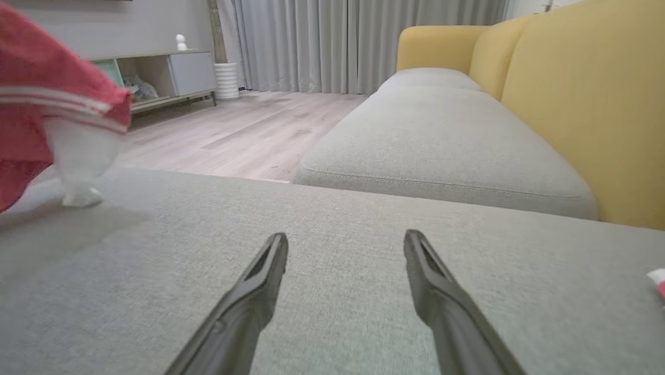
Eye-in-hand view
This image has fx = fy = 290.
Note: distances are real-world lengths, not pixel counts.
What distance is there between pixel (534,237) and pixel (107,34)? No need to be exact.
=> 3.0 metres
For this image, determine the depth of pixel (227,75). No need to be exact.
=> 3.2 metres
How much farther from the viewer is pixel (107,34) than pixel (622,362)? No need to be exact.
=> 2.2 metres
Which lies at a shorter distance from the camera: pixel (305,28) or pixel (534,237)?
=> Pixel (534,237)
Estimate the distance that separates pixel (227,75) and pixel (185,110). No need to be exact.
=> 0.7 metres
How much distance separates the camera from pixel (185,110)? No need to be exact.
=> 2.9 metres
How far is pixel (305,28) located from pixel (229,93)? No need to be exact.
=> 1.2 metres
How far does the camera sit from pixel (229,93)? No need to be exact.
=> 3.3 metres
